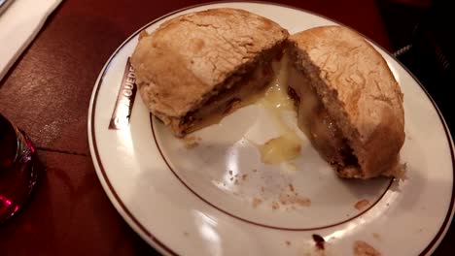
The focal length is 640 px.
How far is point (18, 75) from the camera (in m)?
0.400
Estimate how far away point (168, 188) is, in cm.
34.8
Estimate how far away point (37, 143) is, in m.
0.375
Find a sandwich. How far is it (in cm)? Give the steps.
Position in the image: (205, 64)
Edge pixels: (141, 93), (285, 29)
Apparent size = sqrt((285 - 141)^2 + (93 - 29)^2) = 158 px
True size: about 9.5 cm
Distance = focal length * true size / apparent size = 640 * 9.5 / 158 = 38.5 cm
